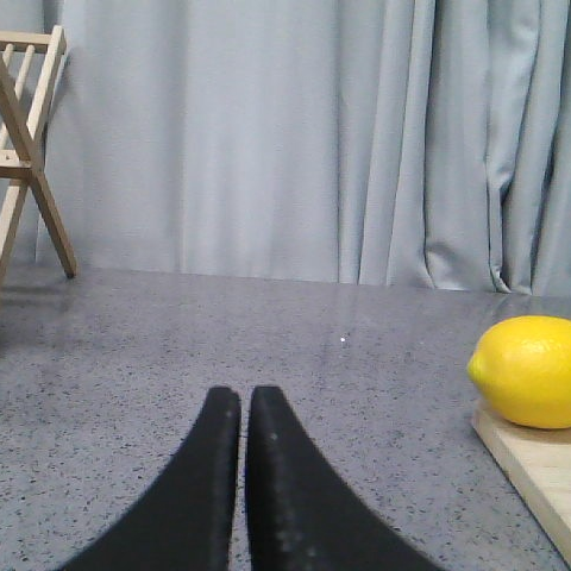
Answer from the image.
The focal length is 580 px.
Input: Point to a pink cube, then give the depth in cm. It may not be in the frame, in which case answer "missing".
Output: missing
